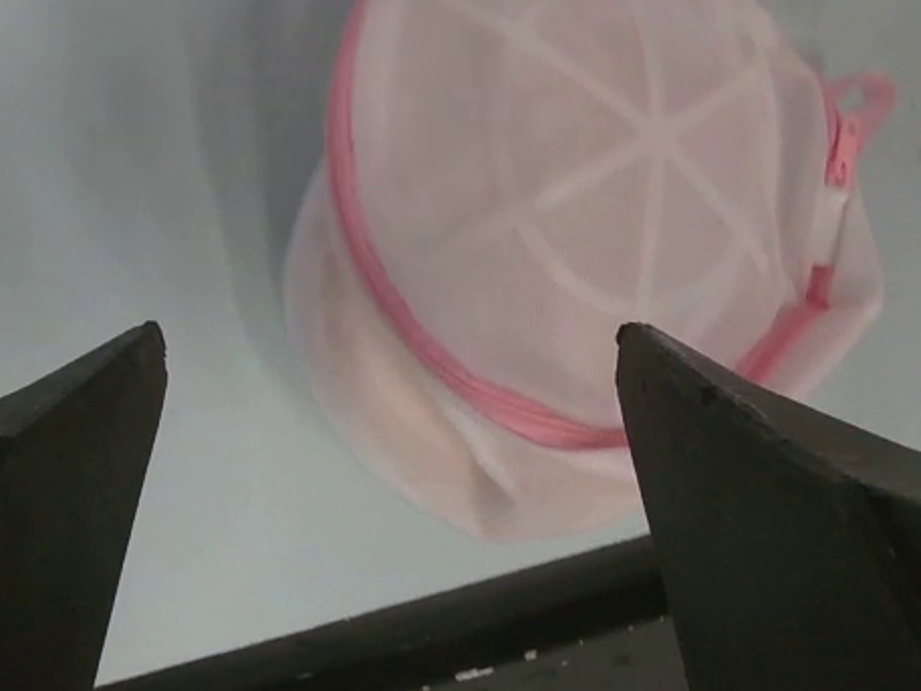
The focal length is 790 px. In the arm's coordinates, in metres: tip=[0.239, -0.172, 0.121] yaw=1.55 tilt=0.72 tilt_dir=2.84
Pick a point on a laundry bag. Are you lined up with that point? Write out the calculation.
Laundry bag: pixel (591, 190)
Where the gripper would land if lowered vertically: (330, 273)
Error right in the image ≈ 0.061 m
Error up in the image ≈ 0.024 m
Image right, in the arm's axes = (cos(yaw), sin(yaw)) = (cos(1.55), sin(1.55)) = (0.021, 1.000)
Image up, in the arm's axes = (-sin(yaw), cos(yaw)) = (-1.000, 0.021)
Move = error right × image right + error up × image up = 0.061 × (0.021, 1.000) + 0.024 × (-1.000, 0.021) = (-0.023, 0.062) m
Goal = tip + move = (0.239, -0.172) + (-0.023, 0.062) = (0.216, -0.110) m
Distance to move = √((-0.023)² + 0.062²) = 0.066 m
Lined up (within 0.02 m)? 0.066 ≥ 0.02, so no
